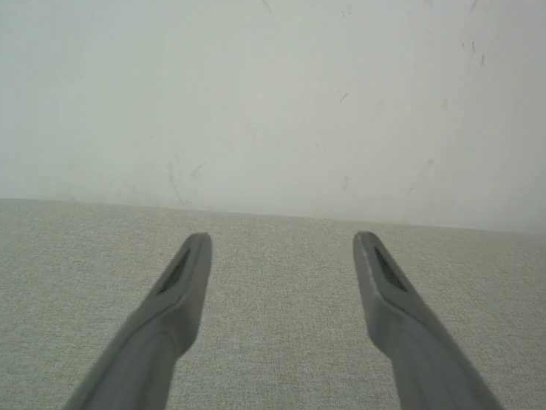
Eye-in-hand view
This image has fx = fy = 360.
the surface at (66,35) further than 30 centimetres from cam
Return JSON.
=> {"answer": true}
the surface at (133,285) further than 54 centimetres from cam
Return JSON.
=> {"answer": false}
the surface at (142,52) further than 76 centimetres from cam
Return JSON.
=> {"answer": false}
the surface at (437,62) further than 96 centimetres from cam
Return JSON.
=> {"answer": false}
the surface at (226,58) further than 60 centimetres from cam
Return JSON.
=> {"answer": false}
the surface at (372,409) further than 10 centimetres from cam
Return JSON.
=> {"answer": true}
